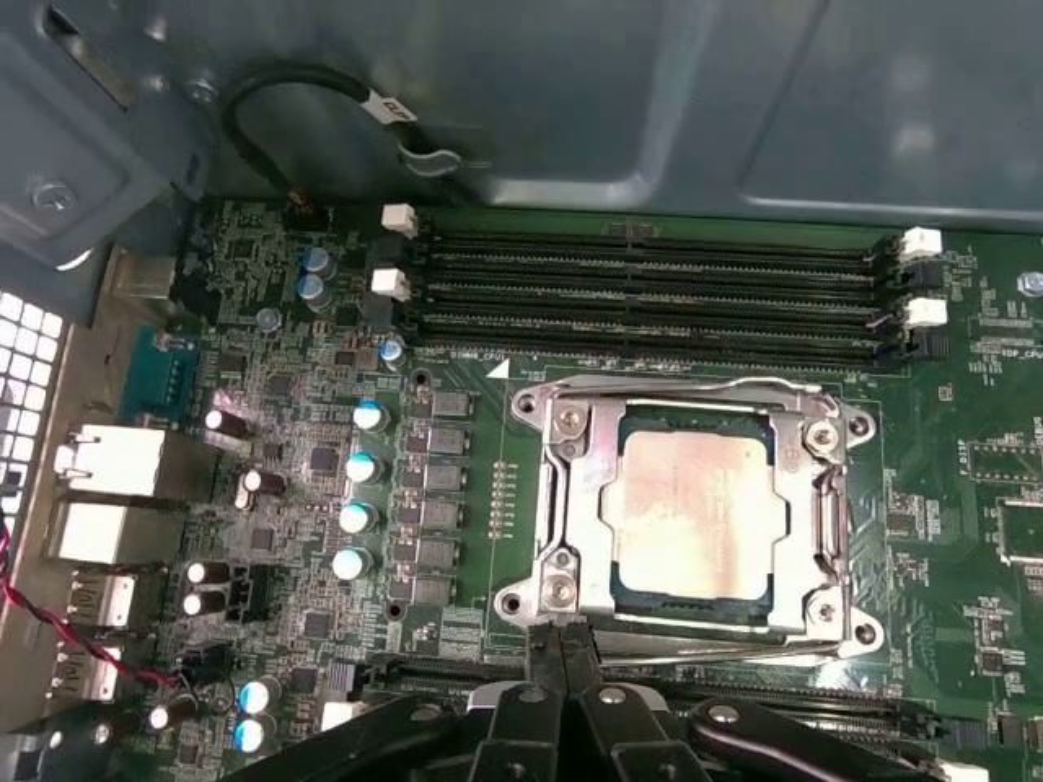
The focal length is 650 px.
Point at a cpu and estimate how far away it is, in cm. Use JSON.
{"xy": [693, 504], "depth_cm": 17.2}
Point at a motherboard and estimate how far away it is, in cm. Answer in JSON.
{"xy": [295, 311], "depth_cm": 19.9}
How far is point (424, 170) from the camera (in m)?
0.19
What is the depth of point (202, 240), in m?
0.20
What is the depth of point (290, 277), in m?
0.20
